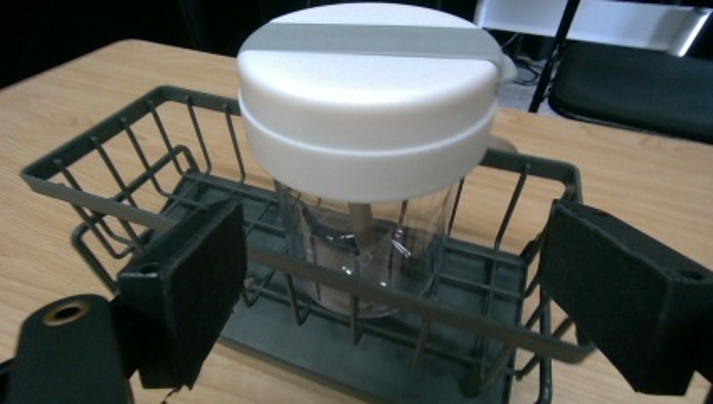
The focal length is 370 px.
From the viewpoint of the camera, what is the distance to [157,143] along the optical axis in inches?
13.75

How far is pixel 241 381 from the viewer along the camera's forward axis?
0.635ft

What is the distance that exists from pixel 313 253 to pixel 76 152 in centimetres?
13.9

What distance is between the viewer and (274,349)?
193mm

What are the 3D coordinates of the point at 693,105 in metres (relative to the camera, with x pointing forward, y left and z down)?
(0.710, -0.660, -0.188)

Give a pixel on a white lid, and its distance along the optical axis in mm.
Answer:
(367, 86), 89 mm

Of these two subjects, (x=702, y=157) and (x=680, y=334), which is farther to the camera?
(x=702, y=157)

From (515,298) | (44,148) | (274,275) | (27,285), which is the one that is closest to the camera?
(515,298)

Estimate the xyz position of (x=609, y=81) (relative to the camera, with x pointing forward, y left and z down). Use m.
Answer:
(0.787, -0.551, -0.260)

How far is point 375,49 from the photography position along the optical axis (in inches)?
4.12

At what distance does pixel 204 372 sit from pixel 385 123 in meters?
0.179

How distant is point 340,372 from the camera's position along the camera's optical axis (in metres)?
0.184

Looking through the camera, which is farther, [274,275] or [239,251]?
[274,275]

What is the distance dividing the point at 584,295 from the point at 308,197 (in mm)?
74

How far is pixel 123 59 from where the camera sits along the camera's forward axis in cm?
49.4

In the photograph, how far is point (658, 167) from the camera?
0.321 metres

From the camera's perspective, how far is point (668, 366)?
6.3 centimetres

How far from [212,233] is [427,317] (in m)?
0.074
